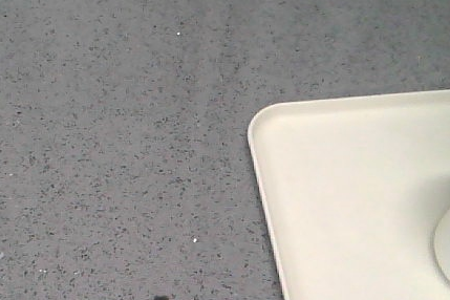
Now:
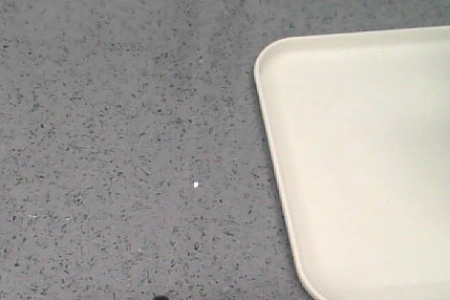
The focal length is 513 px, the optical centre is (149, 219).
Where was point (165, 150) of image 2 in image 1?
[166, 208]
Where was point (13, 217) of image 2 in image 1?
[24, 272]
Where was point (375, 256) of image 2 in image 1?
out of view
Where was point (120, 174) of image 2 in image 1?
[124, 230]
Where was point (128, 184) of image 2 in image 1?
[132, 239]
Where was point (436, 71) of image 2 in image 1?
[417, 133]
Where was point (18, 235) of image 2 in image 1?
[29, 289]
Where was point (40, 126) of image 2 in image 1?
[50, 186]
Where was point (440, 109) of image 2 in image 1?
[421, 168]
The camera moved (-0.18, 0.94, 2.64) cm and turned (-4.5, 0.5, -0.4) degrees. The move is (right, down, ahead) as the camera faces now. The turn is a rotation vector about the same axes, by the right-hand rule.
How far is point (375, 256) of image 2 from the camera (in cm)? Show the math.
Same point in image 1: out of view, so can't triangulate
Depth: about 32.9 cm
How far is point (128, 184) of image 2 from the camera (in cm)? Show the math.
Same point in image 1: (132, 239)
Lens distortion: small
Corrected for the turn = (132, 239) rotated by (4.5, -0.5, 0.4) degrees = (128, 199)
Parallax in y = 199 - 184 = 15 px
Pixels from centre = 199 - 219 = -20 px
Depth = (focal length * move down - pixels from centre * move ahead) / parallax = (513 * 0.94 - (-20) * 2.64) / 15 = (482.22 - (-52.8)) / 15 = 535.02 / 15 = 35.7 cm
